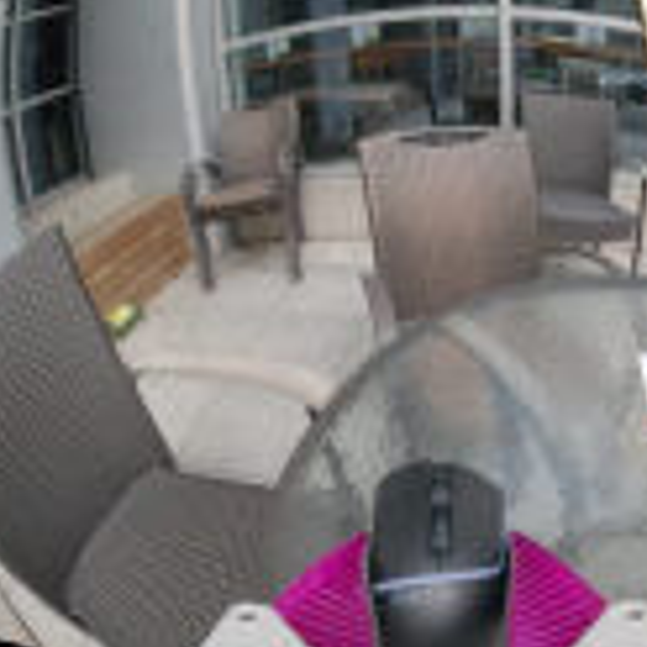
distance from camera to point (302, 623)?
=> Approximately 9.4 centimetres.
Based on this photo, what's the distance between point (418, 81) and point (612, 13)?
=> My estimate is 127.3 centimetres.
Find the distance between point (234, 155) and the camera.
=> The depth is 274.0 centimetres.
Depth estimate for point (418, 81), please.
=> Somewhere near 252.2 centimetres.
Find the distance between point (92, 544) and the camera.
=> Somewhere near 78.3 centimetres.
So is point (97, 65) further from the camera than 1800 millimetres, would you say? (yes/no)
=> yes
